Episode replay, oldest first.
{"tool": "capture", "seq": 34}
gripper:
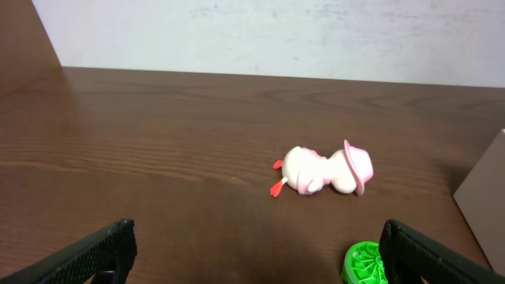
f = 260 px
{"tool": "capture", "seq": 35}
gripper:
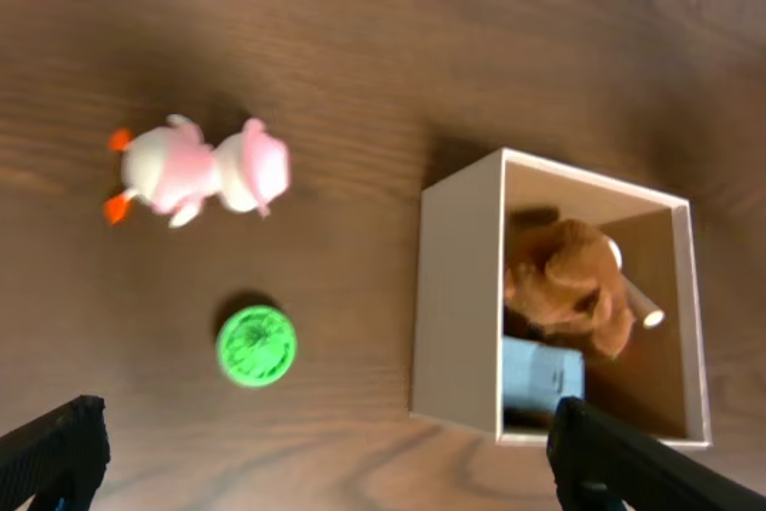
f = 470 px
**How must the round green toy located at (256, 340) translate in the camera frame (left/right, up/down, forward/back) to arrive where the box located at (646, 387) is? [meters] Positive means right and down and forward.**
(+0.303, +0.049, +0.057)

